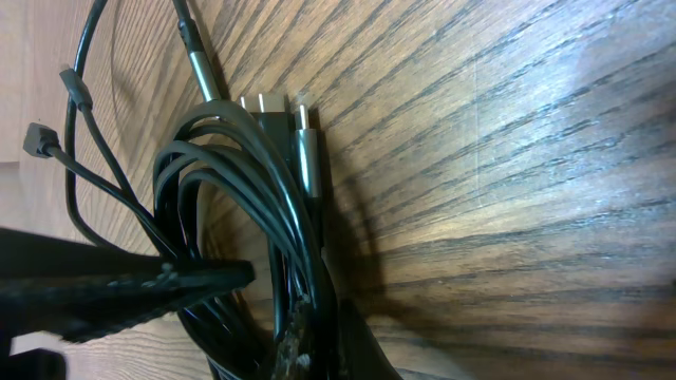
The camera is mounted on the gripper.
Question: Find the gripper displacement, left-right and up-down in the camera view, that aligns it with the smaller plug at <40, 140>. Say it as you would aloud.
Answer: left: sixteen centimetres and up: two centimetres

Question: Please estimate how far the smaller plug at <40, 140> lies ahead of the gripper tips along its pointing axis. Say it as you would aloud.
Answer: eleven centimetres

